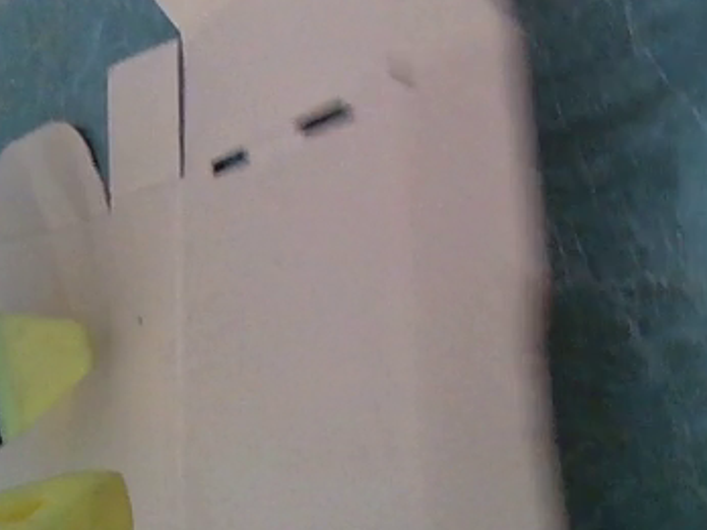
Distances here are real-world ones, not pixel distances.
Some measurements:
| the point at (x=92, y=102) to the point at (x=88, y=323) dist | 0.08 m |
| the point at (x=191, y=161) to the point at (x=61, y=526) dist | 0.17 m |
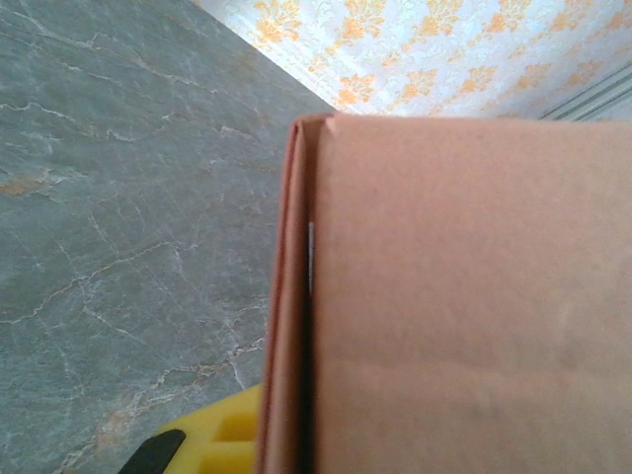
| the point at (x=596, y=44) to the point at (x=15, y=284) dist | 0.71 m |
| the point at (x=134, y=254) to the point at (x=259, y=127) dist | 0.18 m |
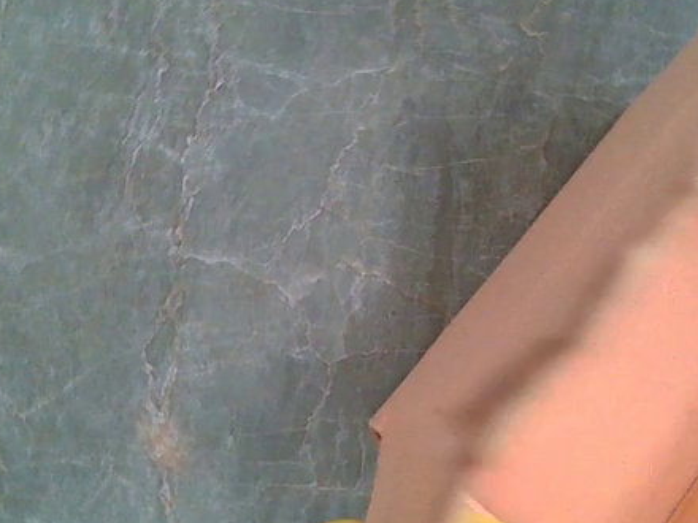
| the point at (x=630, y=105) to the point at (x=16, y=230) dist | 0.22 m |
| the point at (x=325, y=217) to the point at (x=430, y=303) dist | 0.05 m |
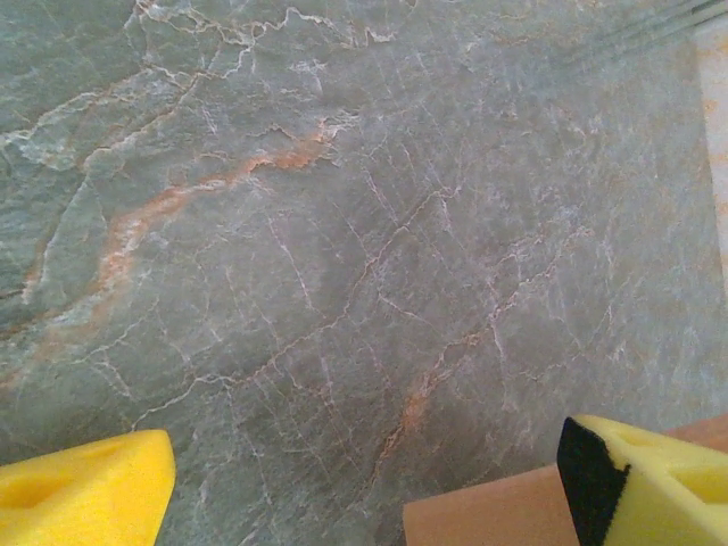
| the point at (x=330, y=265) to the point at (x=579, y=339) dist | 0.19 m |
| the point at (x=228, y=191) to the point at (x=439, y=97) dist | 0.11 m |
